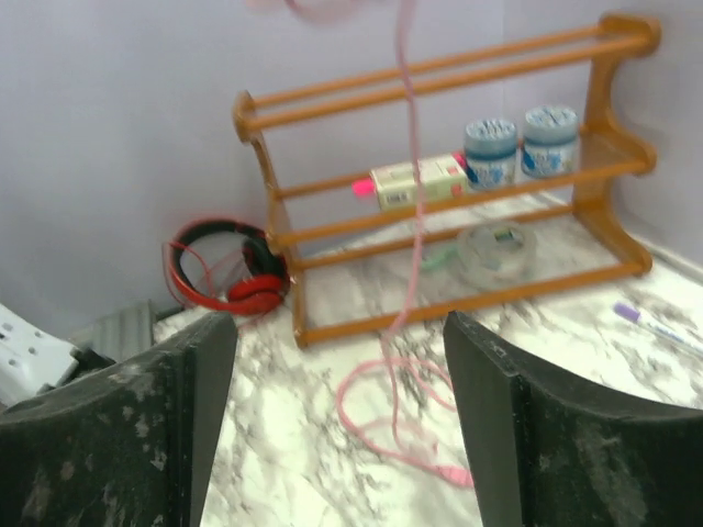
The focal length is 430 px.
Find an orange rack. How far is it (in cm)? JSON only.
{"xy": [611, 153], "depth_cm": 58.4}
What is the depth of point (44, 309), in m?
0.689
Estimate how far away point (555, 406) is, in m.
0.068
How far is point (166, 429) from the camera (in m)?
0.094
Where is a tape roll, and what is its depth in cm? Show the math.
Pixel: (497, 251)
Edge pixels: (458, 255), (535, 255)
Size in the image = 535 - 458 = 77 px
True size ≈ 10.3 cm
Depth = focal length * true size / size in the image = 430 * 10.3 / 77 = 57.5 cm
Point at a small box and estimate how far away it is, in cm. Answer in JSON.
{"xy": [443, 176], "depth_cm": 53.4}
